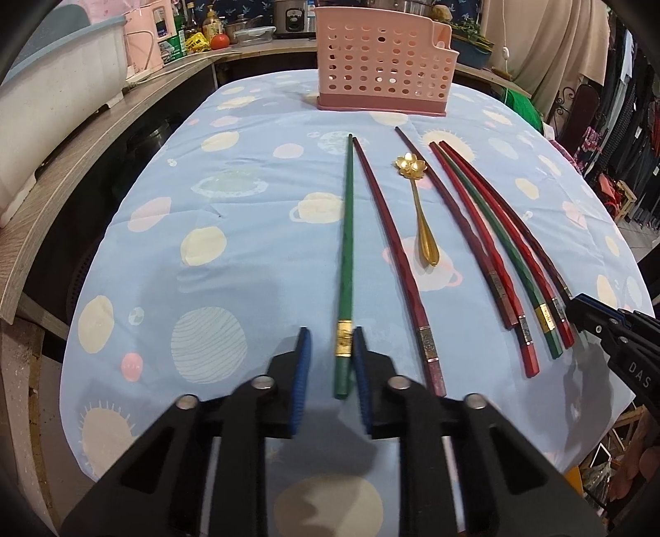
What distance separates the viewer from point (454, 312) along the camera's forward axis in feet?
0.44

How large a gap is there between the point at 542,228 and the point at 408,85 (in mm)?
233

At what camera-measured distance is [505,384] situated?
0.11m

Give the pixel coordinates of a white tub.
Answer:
(54, 99)

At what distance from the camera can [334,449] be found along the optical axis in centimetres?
9.7

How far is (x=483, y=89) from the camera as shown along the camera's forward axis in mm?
666

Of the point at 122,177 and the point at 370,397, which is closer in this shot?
the point at 370,397

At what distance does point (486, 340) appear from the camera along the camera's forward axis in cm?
12.5

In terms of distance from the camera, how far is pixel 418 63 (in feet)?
0.74

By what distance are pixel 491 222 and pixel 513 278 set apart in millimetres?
52

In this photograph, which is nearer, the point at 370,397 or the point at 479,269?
the point at 370,397

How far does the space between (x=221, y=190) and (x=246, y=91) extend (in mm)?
297

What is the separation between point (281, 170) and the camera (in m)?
0.21

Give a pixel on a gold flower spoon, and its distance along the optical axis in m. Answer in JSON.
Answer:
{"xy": [421, 215], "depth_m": 0.177}

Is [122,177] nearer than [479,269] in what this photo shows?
No

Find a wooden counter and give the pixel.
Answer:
(83,157)

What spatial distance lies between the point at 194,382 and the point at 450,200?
0.22 meters

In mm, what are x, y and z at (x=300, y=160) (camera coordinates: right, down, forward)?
(-28, -97, 214)

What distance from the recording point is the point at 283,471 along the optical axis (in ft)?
0.29

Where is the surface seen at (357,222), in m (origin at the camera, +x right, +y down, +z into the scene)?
(0.018, -0.031, 0.172)

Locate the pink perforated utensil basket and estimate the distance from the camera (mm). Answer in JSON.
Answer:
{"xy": [382, 70], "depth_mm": 238}
